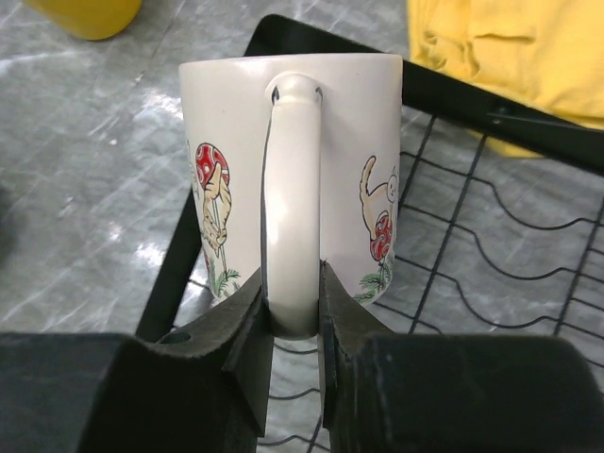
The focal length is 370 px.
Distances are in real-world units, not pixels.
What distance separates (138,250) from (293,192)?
232 millimetres

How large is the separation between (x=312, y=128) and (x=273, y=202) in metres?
0.03

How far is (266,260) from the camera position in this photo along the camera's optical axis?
109 millimetres

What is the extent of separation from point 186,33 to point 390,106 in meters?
0.23

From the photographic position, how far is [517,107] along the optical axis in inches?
8.13

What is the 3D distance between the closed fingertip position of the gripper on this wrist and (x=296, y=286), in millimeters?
40

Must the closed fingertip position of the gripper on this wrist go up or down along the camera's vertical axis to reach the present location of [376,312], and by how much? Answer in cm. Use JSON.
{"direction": "down", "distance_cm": 4.8}

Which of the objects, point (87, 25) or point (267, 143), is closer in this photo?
point (267, 143)

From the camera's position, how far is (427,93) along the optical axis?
23.5 cm

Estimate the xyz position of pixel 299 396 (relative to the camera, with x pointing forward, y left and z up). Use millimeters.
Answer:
(258, 7, -121)

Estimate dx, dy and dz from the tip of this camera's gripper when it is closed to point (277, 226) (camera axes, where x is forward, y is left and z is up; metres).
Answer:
(-0.043, 0.004, 0.018)

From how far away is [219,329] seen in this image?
8.1 cm

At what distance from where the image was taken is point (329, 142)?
0.14 metres

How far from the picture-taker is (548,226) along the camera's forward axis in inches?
10.65

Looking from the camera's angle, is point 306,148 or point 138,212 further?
point 138,212

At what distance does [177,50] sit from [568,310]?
0.36m

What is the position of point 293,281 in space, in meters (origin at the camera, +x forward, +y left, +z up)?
(0.109, 0.004, -0.017)

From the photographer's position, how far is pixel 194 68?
0.14 metres

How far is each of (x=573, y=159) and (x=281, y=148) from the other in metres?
0.22

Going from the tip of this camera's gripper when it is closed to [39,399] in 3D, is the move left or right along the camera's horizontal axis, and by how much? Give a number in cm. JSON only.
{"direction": "left", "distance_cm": 1.7}

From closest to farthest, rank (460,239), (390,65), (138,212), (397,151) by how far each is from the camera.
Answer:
(390,65) → (397,151) → (460,239) → (138,212)

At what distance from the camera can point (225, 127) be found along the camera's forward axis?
137 mm

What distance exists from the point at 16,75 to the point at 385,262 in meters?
0.35

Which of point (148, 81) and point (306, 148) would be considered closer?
point (306, 148)

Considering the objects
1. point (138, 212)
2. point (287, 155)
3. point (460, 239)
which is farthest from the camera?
point (138, 212)

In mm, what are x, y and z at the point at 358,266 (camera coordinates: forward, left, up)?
(159, -21, -18)

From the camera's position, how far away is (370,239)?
0.16m
